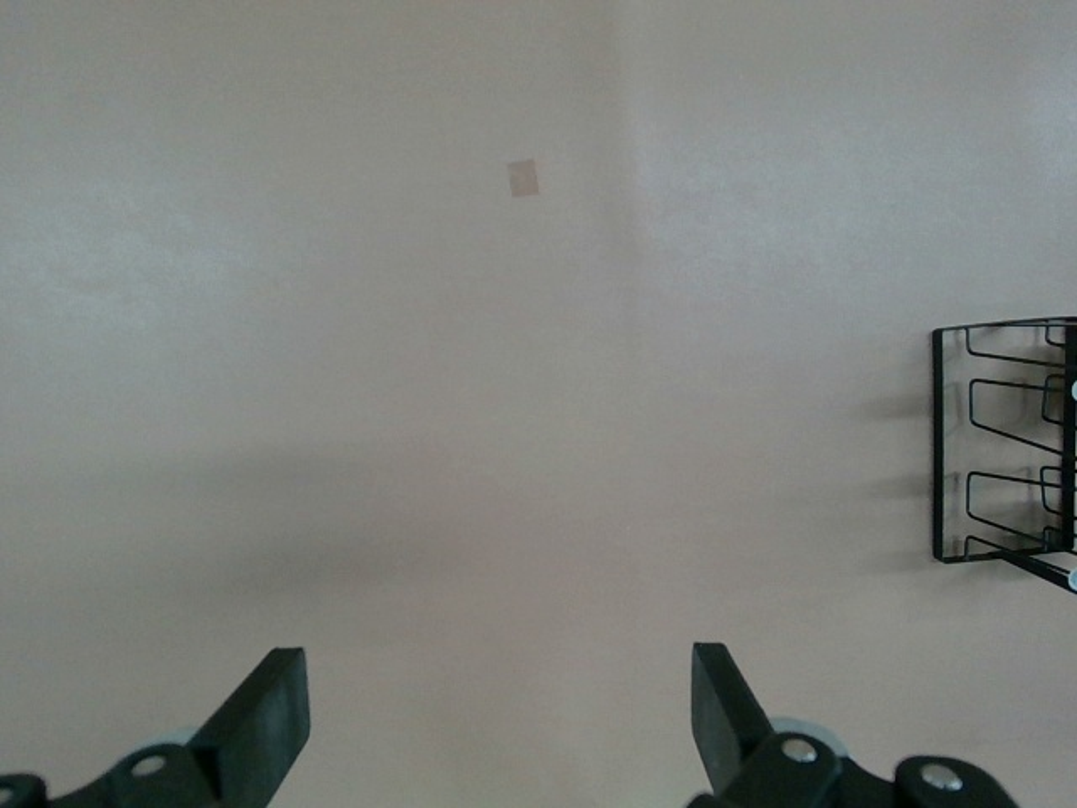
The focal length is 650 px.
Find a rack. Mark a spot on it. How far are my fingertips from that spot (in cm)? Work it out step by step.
Where the fingertips would meet: pixel (502, 658), depth ≈ 16.4 cm
Rack: pixel (1003, 377), depth ≈ 60.9 cm
Forward = object depth − fingertip depth = 60.9 − 16.4 = 44.5 cm
Right of the fingertips ≈ 44.4 cm
Down from the fingertips ≈ -9.4 cm
Straight-line distance = √(forward² + right² + down²) = √(44.5² + 44.4² + (-9.4)²) = 63.6 cm
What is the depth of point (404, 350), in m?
0.59
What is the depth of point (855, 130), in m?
0.57
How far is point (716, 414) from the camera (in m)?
0.60
